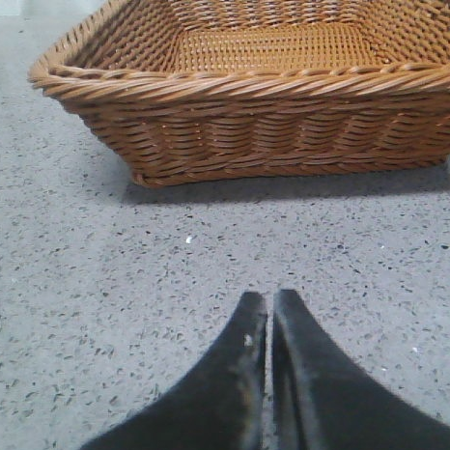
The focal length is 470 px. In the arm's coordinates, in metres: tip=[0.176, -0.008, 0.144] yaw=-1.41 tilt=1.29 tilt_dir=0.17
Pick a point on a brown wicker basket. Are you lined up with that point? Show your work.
Brown wicker basket: pixel (295, 121)
Going straight down, the gripper lands at: (262, 437)
Error right in the image ~ 0.013 m
Error up in the image ~ 0.126 m
Image right, in the arm's axes = (cos(yaw), sin(yaw)) = (cos(-1.41), sin(-1.41)) = (0.160, -0.987)
Image up, in the arm's axes = (-sin(yaw), cos(yaw)) = (0.987, 0.160)
Move = error right * image right + error up * image up = 0.013 * (0.160, -0.987) + 0.126 * (0.987, 0.160) = (0.126, 0.007) m
Goal = tip + move = (0.176, -0.008) + (0.126, 0.007) = (0.302, -0.001) m
Distance to move = sqrt(0.126**2 + 0.007**2) = 0.126 m
Lined up (within 0.02 m)? 0.126 >= 0.02, so no
